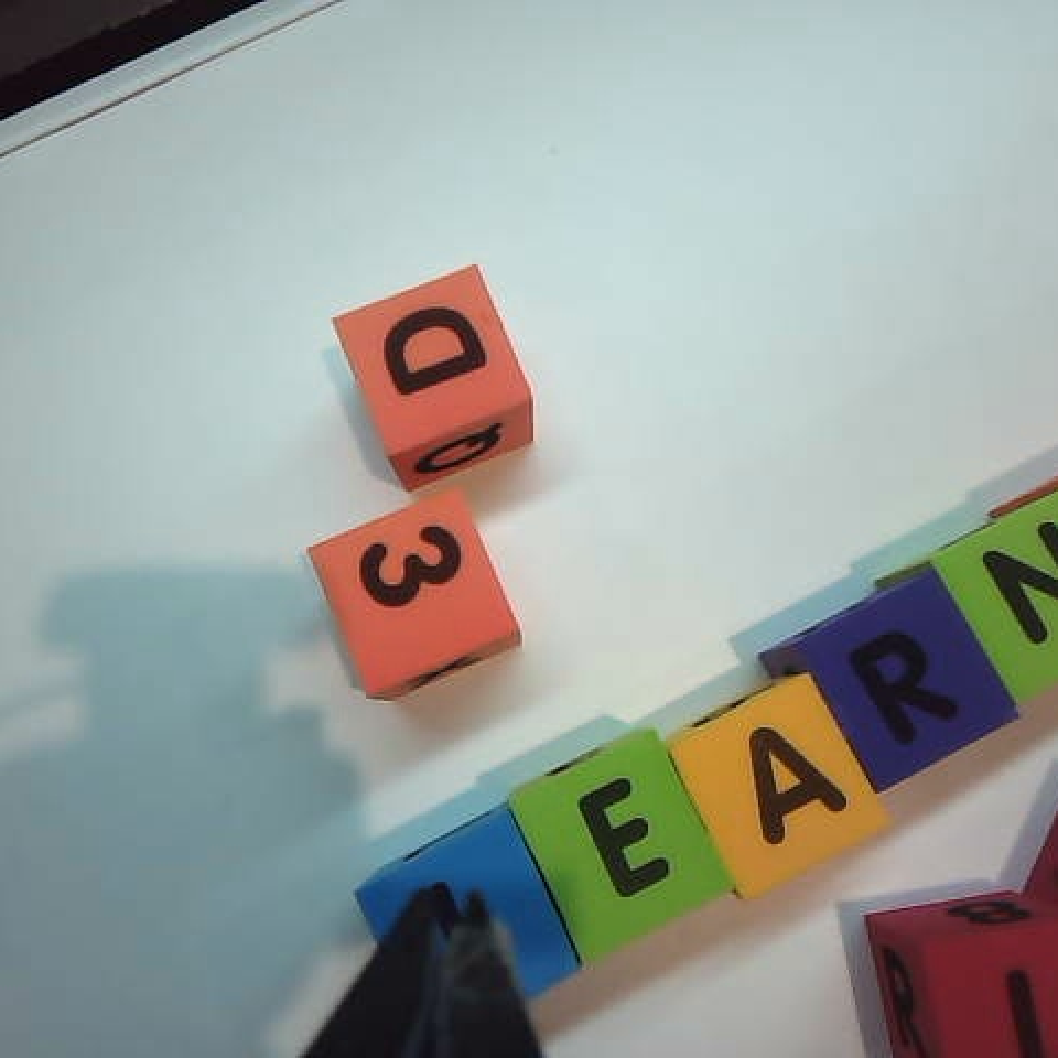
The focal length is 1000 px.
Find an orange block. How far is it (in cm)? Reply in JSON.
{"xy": [408, 583], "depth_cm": 30.6}
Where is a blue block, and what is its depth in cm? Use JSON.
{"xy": [909, 682], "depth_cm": 30.0}
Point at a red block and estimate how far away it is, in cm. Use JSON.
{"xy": [992, 975], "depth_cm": 28.5}
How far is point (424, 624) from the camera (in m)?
0.30
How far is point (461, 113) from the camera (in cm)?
39.1
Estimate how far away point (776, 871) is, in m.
0.29
